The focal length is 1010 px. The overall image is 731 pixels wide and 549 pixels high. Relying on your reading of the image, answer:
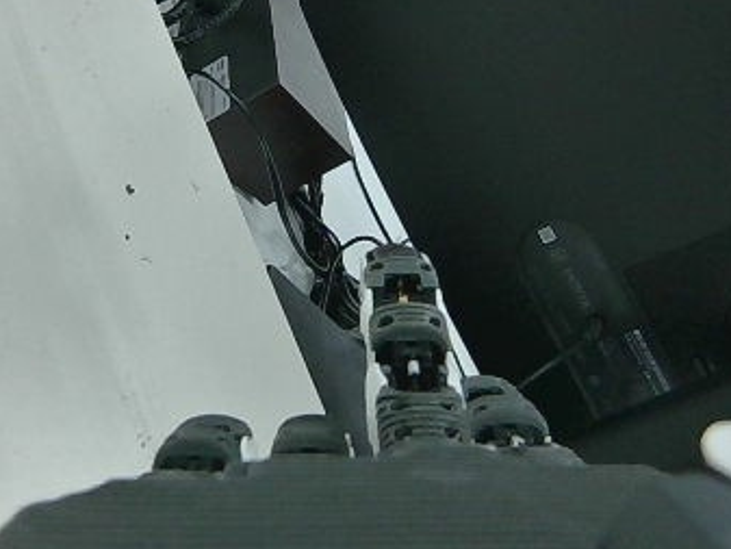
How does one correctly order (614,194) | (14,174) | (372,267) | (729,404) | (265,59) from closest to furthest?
(372,267) → (14,174) → (729,404) → (614,194) → (265,59)

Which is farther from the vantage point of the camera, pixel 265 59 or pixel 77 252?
pixel 265 59

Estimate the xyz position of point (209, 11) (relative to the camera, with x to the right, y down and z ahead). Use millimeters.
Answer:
(-90, -152, 570)

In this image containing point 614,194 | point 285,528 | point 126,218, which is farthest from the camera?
point 614,194

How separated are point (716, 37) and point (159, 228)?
0.881ft

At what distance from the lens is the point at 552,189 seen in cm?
51.3

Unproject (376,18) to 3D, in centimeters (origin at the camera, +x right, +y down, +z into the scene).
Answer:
(0.6, -14.2, 55.0)

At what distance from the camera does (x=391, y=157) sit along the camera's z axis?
56.0cm

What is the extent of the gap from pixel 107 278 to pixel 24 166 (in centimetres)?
4.7

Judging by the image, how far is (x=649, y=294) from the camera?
0.503 m

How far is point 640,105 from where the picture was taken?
1.588 feet

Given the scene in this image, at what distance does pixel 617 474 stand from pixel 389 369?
0.373 feet

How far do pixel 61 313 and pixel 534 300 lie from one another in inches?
11.14

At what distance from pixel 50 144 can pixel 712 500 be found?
30.2 centimetres

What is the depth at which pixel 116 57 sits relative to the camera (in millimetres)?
404

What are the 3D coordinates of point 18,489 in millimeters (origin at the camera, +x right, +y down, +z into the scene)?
(-91, 56, 266)

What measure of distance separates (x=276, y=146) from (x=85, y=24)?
7.66 inches

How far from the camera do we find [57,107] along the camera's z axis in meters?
0.350

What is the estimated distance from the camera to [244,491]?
0.089m

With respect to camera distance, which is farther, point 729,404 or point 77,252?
point 729,404

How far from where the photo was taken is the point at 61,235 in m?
0.325

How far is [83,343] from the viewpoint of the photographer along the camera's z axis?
31.3 centimetres

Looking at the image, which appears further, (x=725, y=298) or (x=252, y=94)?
(x=252, y=94)
